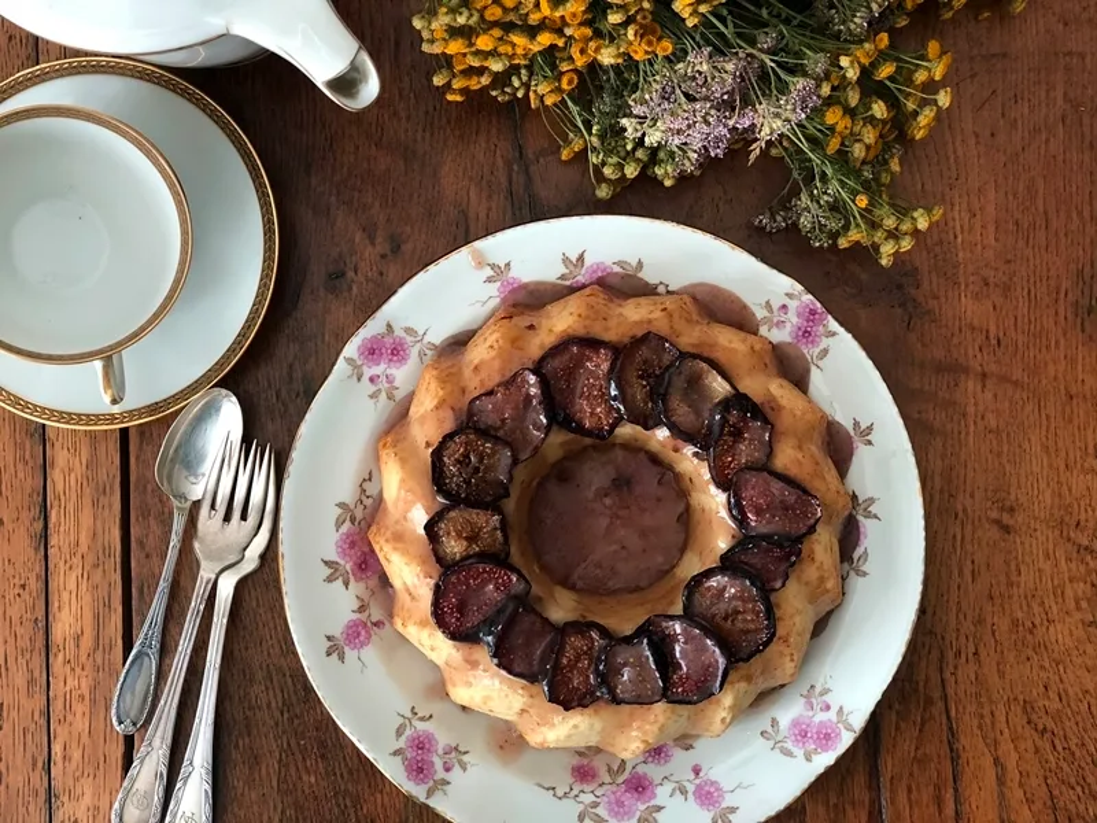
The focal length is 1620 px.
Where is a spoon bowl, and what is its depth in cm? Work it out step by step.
Location: (198, 445)
Endpoints: (167, 495), (228, 391)
Apparent size = sqrt((228 - 167)**2 + (495 - 391)**2) = 121 px
Physical size ~ 4.8 cm
Distance from the camera = focal length * physical size / apparent size = 1620 * 4.8 / 121 = 64.3 cm
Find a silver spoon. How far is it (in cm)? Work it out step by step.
Location: (183, 493)
Endpoints: (122, 731), (213, 388)
Apparent size = sqrt((213 - 122)**2 + (731 - 388)**2) = 355 px
Physical size ~ 14.2 cm
Distance from the camera = focal length * physical size / apparent size = 1620 * 14.2 / 355 = 64.8 cm
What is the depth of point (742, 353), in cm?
61.2
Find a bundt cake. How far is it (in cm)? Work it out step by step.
Location: (609, 520)
Endpoints: (383, 471), (839, 574)
Apparent size = sqrt((839 - 383)**2 + (574 - 471)**2) = 467 px
Physical size ~ 17.4 cm
Distance from the camera = focal length * physical size / apparent size = 1620 * 17.4 / 467 = 60.4 cm
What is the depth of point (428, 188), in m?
0.661
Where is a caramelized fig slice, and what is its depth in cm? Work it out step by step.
Location: (583, 386)
Endpoints: (568, 339), (598, 439)
Apparent size = sqrt((598 - 568)**2 + (439 - 339)**2) = 104 px
Physical size ~ 3.8 cm
Distance from the camera = focal length * physical size / apparent size = 1620 * 3.8 / 104 = 59.2 cm
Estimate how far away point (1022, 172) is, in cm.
65.5
